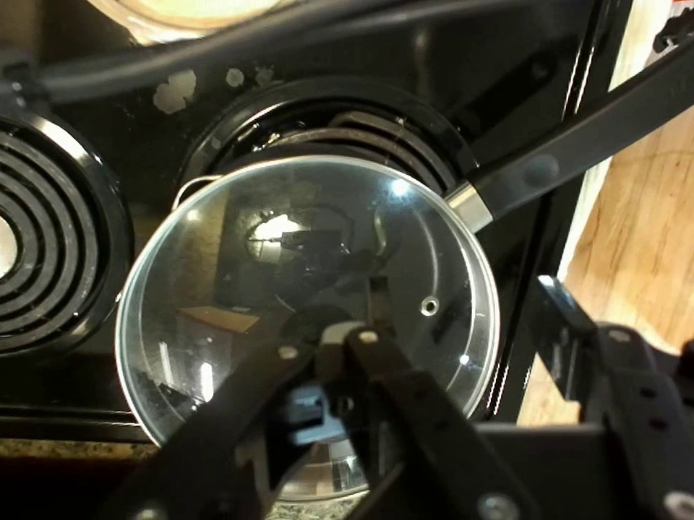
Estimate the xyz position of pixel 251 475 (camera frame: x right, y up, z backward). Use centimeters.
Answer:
(-1.6, -3.8, -9.3)

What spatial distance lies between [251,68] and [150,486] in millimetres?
309

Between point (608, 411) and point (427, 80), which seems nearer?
point (608, 411)

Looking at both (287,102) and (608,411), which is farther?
(287,102)

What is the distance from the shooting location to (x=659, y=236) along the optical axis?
1.469m

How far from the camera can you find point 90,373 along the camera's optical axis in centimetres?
39.7

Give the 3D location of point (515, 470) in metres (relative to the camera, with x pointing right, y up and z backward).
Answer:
(0.028, -0.035, -0.086)

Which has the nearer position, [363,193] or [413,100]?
[363,193]

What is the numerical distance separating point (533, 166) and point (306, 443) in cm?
23.1

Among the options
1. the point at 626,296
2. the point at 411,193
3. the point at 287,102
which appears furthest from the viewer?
the point at 626,296

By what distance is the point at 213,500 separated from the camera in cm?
8.0

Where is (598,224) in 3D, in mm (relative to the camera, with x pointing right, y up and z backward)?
(696, 99, -1436)

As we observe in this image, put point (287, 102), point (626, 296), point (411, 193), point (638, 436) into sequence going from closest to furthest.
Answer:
point (638, 436) → point (411, 193) → point (287, 102) → point (626, 296)

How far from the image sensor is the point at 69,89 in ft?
1.106

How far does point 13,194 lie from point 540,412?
5.110ft

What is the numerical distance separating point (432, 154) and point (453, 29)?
8.4 centimetres

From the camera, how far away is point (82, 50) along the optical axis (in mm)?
332

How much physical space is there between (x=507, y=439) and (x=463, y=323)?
203mm

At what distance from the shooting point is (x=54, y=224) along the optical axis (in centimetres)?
35.3

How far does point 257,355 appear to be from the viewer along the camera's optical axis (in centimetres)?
11.8

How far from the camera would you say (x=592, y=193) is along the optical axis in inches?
16.65

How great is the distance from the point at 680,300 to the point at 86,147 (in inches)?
66.05

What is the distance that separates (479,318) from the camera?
0.951ft
